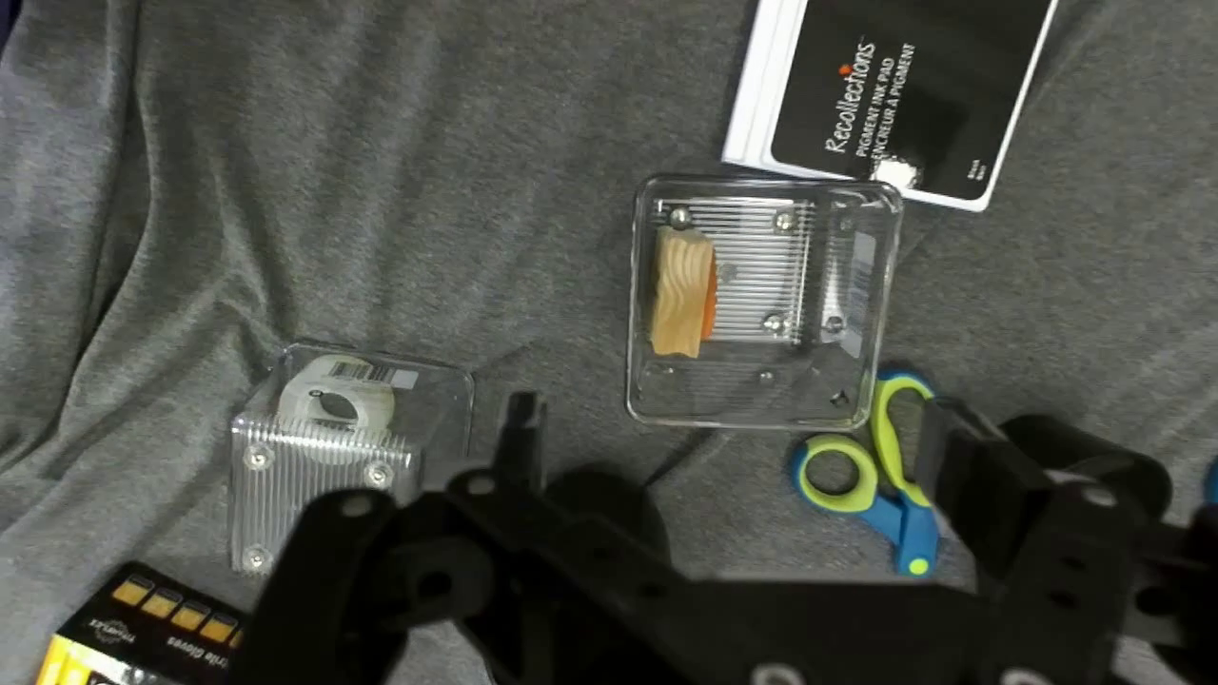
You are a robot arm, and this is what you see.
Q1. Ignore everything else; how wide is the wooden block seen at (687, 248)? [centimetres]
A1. 2.4 centimetres

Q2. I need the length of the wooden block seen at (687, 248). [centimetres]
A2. 5.3 centimetres

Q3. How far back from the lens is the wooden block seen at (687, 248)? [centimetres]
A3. 29.4 centimetres

